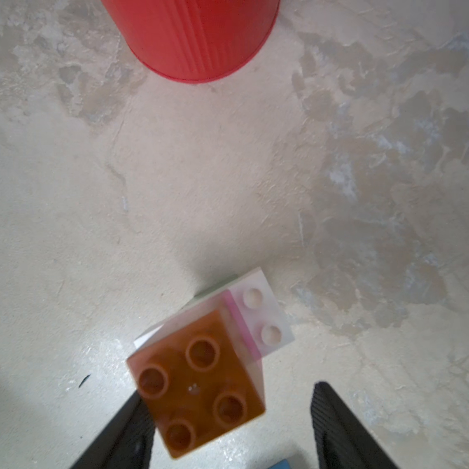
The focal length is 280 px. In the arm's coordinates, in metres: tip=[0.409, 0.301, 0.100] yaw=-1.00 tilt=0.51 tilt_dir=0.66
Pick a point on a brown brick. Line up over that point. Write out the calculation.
Brown brick: at (200, 395)
Spot straight below the gripper: (235, 403)
Gap right in the image ≈ -0.010 m
Gap up in the image ≈ 0.008 m
Image right, in the arm's axes = (cos(yaw), sin(yaw)) = (cos(-1.00), sin(-1.00)) = (0.540, -0.841)
Image up, in the arm's axes = (-sin(yaw), cos(yaw)) = (0.841, 0.540)
Move = gap right × image right + gap up × image up = -0.010 × (0.540, -0.841) + 0.008 × (0.841, 0.540) = (0.001, 0.013) m
Goal = tip + move = (0.409, 0.301) + (0.001, 0.013) = (0.410, 0.314) m
Length of the move = √(0.001² + 0.013²) = 0.013 m
Lined up to begin with (within 0.02 m)? 0.013 < 0.02, so yes
